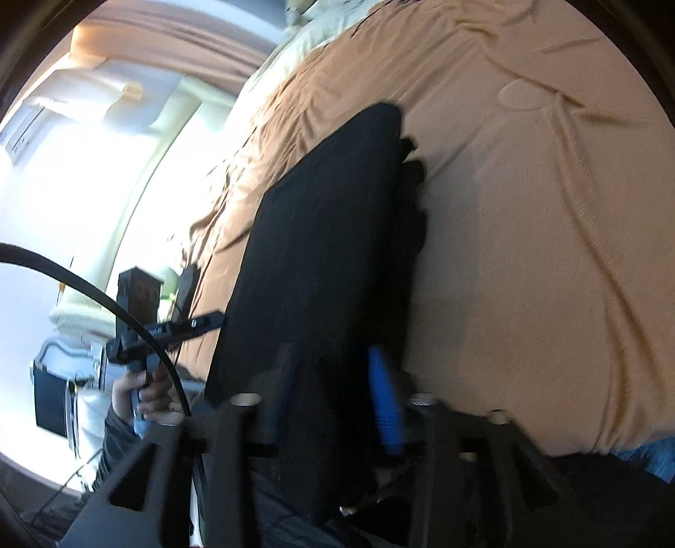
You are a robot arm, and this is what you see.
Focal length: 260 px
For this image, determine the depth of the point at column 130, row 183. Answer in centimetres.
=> Looks like 97.4 cm.
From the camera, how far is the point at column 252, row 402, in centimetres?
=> Estimated at 7.7 cm.
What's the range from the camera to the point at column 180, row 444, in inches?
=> Close to 2.2 in.
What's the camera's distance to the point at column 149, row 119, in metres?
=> The point at column 149, row 119 sits about 1.087 m away.
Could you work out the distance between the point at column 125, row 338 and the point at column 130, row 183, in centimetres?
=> Looks like 127.8 cm.
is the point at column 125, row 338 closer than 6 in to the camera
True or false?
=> false
